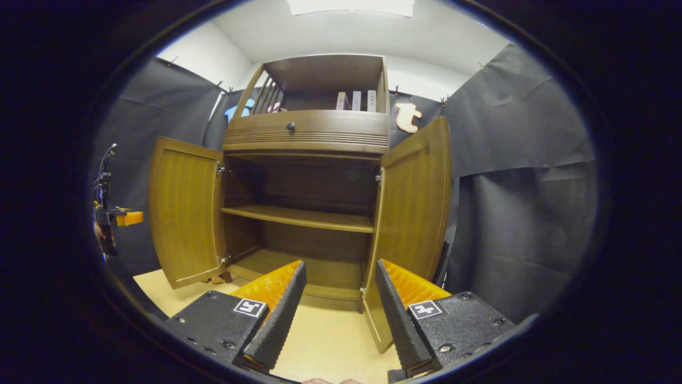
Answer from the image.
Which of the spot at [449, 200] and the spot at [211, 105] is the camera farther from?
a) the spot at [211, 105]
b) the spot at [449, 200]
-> a
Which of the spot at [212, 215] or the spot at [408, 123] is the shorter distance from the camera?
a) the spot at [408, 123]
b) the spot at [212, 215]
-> b
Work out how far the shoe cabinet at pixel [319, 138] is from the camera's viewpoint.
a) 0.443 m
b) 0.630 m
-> a
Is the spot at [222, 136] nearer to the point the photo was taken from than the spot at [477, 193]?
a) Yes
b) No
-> b
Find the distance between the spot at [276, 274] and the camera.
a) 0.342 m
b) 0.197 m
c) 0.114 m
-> c
